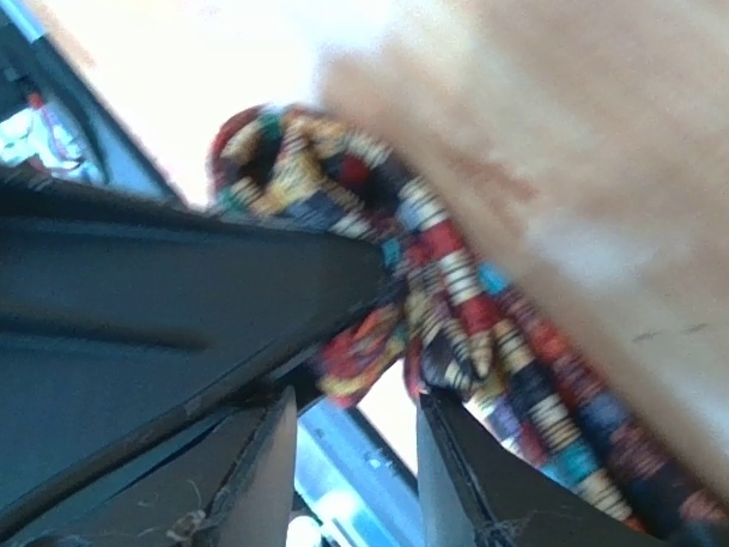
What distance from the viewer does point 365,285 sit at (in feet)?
0.443

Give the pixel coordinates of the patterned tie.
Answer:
(496,354)

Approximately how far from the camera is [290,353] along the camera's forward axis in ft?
0.422

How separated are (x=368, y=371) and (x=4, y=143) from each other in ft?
1.390

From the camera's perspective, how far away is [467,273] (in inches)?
5.39

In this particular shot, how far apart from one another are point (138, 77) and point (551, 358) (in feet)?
0.671

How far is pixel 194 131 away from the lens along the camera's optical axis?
256 mm

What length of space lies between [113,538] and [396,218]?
0.085 metres

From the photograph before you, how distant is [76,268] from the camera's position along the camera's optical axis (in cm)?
13.3

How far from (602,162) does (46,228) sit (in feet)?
0.311

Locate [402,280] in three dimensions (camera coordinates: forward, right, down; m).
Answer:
(0.142, 0.007, 0.001)

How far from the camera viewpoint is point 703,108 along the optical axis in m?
0.075

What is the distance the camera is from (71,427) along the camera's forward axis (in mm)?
121

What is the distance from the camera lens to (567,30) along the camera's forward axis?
3.29 inches

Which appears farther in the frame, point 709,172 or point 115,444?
point 115,444

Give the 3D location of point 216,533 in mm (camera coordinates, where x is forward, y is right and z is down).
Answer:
(72, -14, 25)

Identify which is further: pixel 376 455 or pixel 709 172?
pixel 376 455

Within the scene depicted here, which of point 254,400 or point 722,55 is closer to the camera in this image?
point 722,55
